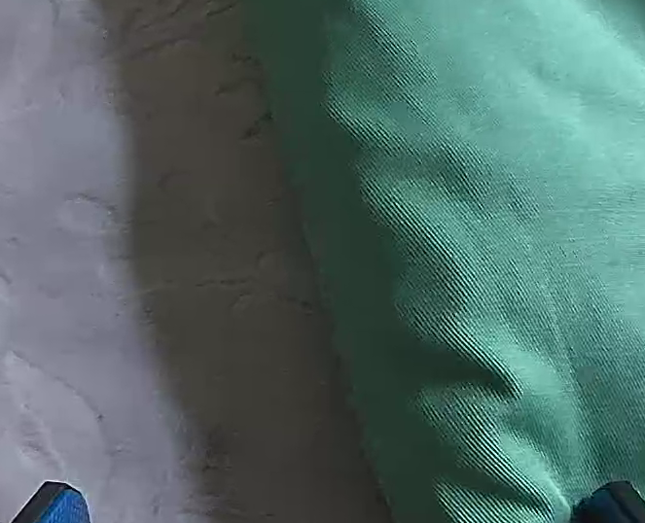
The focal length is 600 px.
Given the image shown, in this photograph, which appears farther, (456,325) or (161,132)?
(161,132)

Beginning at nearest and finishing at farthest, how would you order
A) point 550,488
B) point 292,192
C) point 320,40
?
point 550,488, point 320,40, point 292,192

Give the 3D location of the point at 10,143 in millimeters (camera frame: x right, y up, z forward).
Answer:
(-96, 38, 165)

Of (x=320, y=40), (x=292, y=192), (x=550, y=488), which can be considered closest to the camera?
(x=550, y=488)

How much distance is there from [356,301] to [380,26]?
0.199 ft

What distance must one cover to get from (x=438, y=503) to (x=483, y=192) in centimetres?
6.2

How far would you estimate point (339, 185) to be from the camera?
12.6 cm

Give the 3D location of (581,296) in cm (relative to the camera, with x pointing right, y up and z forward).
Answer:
(5.4, -0.7, 11.8)

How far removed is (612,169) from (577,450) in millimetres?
66

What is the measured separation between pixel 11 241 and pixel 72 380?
0.149 ft

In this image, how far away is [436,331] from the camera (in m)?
0.11

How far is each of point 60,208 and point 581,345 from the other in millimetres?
140

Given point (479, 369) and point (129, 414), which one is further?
point (129, 414)

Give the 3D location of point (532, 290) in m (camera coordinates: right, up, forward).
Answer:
(0.042, -0.005, 0.115)

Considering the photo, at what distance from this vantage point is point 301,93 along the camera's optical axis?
135 millimetres

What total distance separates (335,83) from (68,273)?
88 millimetres

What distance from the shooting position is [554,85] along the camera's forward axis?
0.13 metres

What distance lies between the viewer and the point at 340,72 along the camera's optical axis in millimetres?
126

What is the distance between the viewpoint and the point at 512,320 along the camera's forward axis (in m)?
0.11

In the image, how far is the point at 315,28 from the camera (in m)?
0.13

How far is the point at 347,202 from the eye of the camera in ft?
0.41

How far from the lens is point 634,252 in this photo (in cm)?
12.5

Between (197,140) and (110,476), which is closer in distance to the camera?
(110,476)
